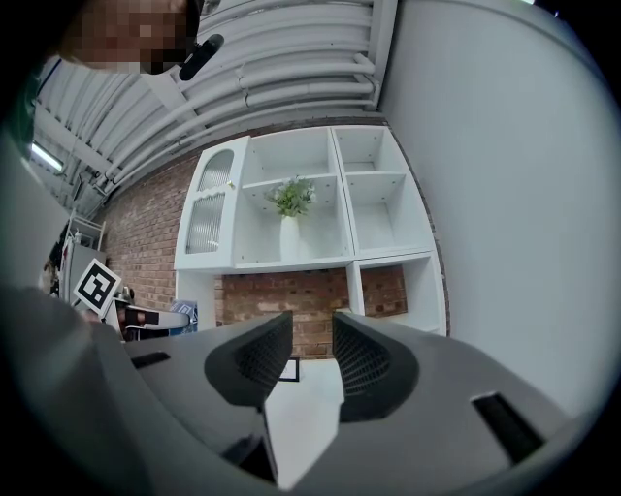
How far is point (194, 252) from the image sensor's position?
0.49 meters

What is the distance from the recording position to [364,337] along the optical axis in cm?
7.3

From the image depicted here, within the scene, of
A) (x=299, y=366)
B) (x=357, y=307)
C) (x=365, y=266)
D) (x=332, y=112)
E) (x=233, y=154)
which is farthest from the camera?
(x=332, y=112)

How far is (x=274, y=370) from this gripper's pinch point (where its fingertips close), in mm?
53

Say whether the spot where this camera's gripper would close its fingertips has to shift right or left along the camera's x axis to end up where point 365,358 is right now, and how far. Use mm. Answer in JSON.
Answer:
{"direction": "right", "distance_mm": 39}

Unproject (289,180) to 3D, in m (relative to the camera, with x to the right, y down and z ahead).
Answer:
(-0.084, -0.229, 0.518)

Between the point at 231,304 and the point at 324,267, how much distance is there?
0.59m

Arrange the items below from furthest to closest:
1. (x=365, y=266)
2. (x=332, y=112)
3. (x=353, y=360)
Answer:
1. (x=332, y=112)
2. (x=365, y=266)
3. (x=353, y=360)

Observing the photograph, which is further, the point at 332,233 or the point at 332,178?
the point at 332,233

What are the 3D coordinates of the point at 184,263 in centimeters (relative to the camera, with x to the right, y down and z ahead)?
(-50.8, 8.9, 47.1)

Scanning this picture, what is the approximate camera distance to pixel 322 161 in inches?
32.48

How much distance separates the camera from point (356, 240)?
0.46m

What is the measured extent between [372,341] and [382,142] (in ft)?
2.98

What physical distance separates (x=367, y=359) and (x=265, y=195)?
2.125 feet

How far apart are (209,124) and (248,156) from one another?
110.4 centimetres

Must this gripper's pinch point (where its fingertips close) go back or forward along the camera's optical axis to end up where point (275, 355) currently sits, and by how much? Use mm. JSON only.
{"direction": "back", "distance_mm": 18}

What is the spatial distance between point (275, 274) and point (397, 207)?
0.71m

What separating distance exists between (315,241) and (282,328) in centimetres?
63.4

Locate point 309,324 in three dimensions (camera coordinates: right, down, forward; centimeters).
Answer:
(-1.6, 42.4, 69.2)

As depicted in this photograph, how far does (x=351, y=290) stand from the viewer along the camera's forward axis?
53.9 centimetres

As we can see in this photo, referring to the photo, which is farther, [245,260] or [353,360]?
[245,260]

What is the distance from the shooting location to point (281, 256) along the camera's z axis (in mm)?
528

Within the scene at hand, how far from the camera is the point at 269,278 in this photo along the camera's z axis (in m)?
0.77

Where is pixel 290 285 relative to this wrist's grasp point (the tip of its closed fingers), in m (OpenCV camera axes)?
(-0.107, 0.178, 0.645)

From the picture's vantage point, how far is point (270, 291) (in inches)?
29.57

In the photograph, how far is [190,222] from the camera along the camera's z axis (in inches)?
20.75
